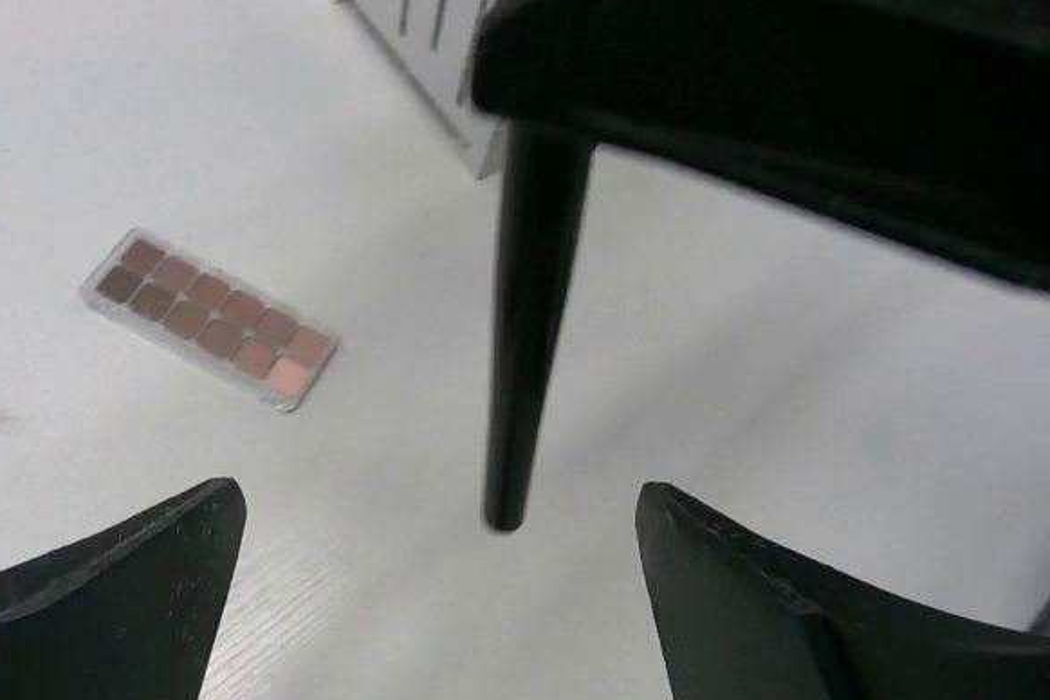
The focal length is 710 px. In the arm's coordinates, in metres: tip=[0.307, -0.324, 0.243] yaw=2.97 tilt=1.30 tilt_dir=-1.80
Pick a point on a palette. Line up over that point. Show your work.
Palette: at (154, 287)
Going straight down, the gripper lands at: (365, 625)
Error right in the image ≈ -0.126 m
Error up in the image ≈ 0.174 m
Image right, in the arm's axes = (cos(yaw), sin(yaw)) = (cos(2.97), sin(2.97)) = (-0.985, 0.171)
Image up, in the arm's axes = (-sin(yaw), cos(yaw)) = (-0.171, -0.985)
Move = error right × image right + error up × image up = -0.126 × (-0.985, 0.171) + 0.174 × (-0.171, -0.985) = (0.094, -0.193) m
New position = tip + move = (0.307, -0.324) + (0.094, -0.193) = (0.401, -0.517) m
Length of the move = √(0.094² + (-0.193)²) = 0.215 m
Lined up before the move (within 0.02 m)? 0.215 ≥ 0.02, so no
